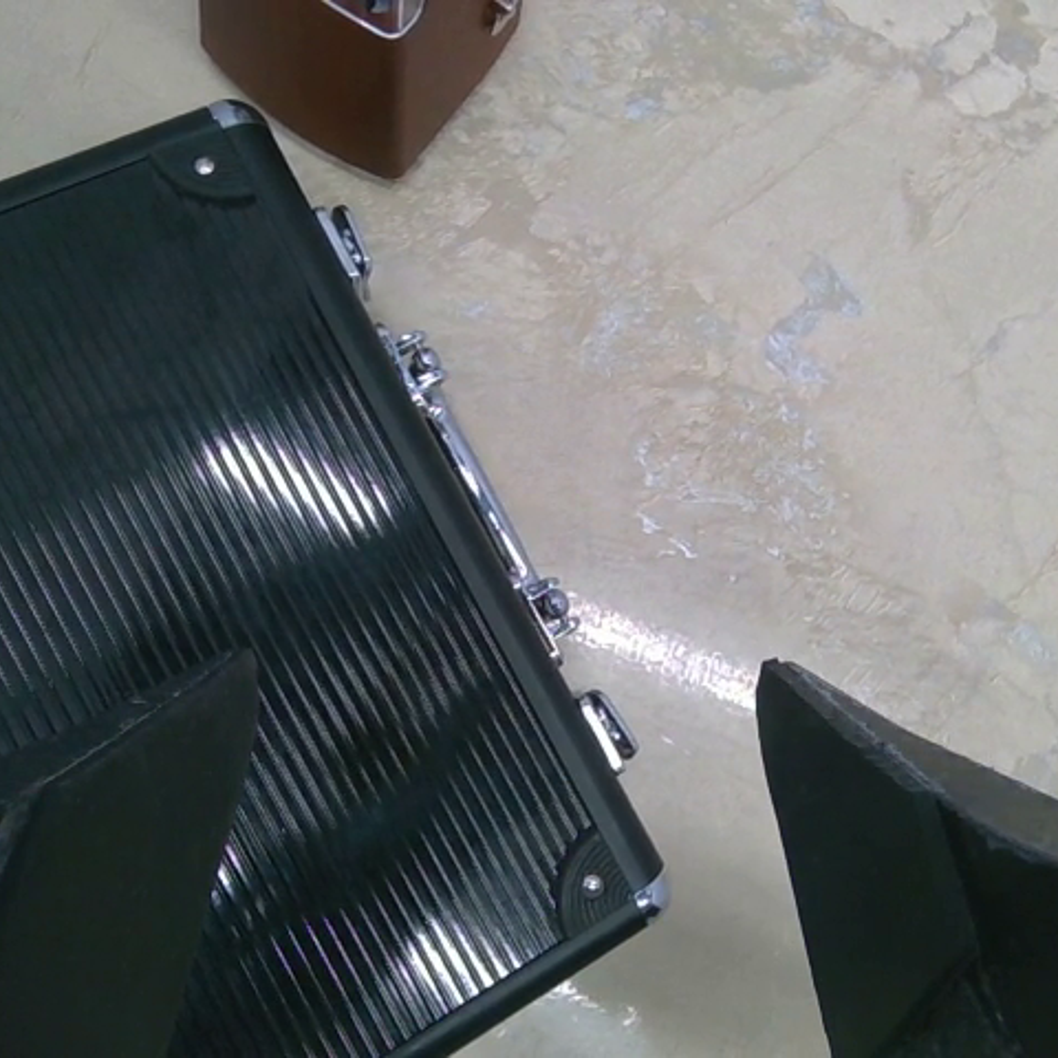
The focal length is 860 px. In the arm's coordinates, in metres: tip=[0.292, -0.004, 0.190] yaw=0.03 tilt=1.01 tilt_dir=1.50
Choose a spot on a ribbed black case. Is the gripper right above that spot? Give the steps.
Ribbed black case: pixel (135, 450)
Where the gripper would land: (461, 678)
Error right in the picture ≈ -0.097 m
Error up in the picture ≈ 0.066 m
Picture right, in the arm's axes = (cos(yaw), sin(yaw)) = (cos(0.03), sin(0.03)) = (1.000, 0.030)
Picture up, in the arm's axes = (-sin(yaw), cos(yaw)) = (-0.030, 1.000)
Move = error right × picture right + error up × picture up = -0.097 × (1.000, 0.030) + 0.066 × (-0.030, 1.000) = (-0.099, 0.063) m
New position = tip + move = (0.292, -0.004) + (-0.099, 0.063) = (0.193, 0.059) m
Distance to move = √((-0.099)² + 0.063²) = 0.117 m
Lined up (within 0.02 m)? 0.117 ≥ 0.02, so no
